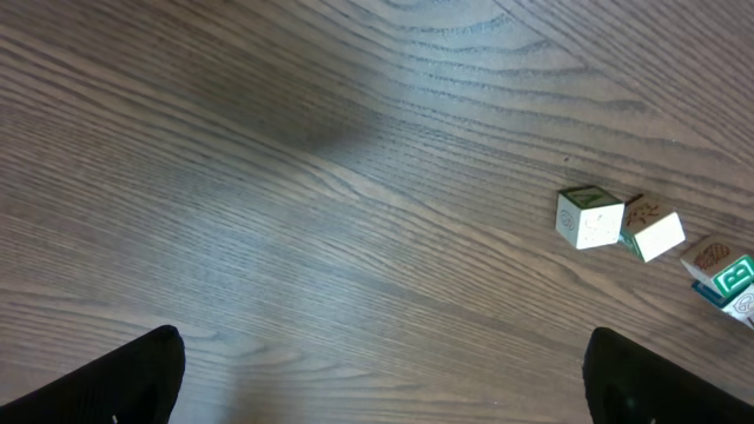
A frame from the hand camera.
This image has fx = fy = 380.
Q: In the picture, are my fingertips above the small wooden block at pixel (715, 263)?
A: No.
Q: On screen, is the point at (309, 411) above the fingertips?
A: No.
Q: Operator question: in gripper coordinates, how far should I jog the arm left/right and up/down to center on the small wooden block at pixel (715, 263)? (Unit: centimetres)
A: Right 25.7 centimetres, down 8.9 centimetres.
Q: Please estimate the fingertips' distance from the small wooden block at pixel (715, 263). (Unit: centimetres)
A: Roughly 32.2 centimetres.
